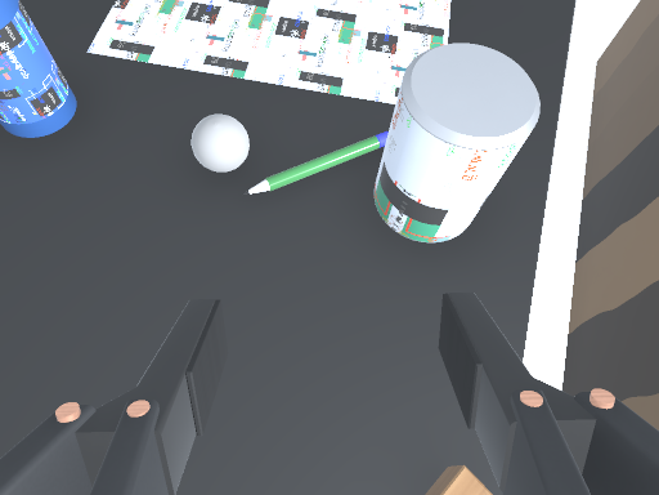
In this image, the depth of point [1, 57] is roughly 289 millimeters.
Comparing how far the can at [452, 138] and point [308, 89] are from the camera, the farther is point [308, 89].
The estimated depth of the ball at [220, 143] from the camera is 312 millimeters.
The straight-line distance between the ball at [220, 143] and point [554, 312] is 946 millimeters.
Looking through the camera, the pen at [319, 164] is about 342 millimeters away.
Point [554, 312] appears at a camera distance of 1039 millimeters.
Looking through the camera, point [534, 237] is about 336 millimeters away.
